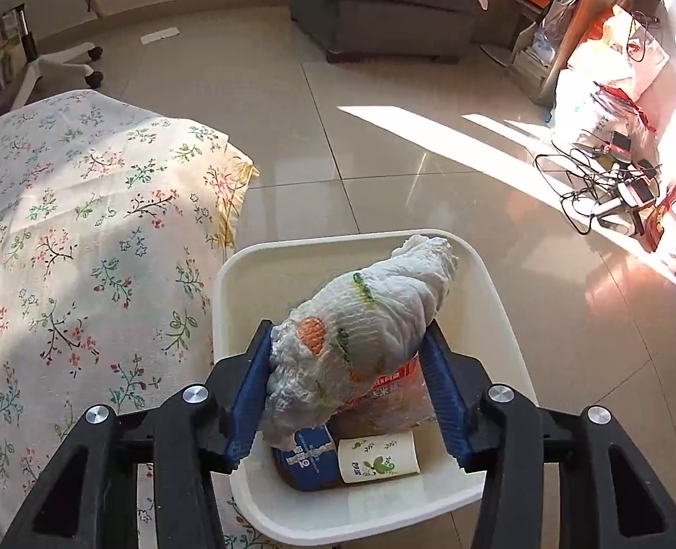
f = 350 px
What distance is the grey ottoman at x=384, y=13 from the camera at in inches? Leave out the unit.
33.2
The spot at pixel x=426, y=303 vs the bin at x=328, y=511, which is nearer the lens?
spot at pixel x=426, y=303
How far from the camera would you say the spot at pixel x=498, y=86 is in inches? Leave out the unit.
41.9
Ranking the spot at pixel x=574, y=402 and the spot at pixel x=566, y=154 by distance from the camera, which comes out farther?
spot at pixel x=566, y=154
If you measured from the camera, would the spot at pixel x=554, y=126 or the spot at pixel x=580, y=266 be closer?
spot at pixel x=580, y=266
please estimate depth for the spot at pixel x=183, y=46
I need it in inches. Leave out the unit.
39.2
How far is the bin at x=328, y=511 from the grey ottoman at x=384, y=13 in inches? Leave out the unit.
47.0
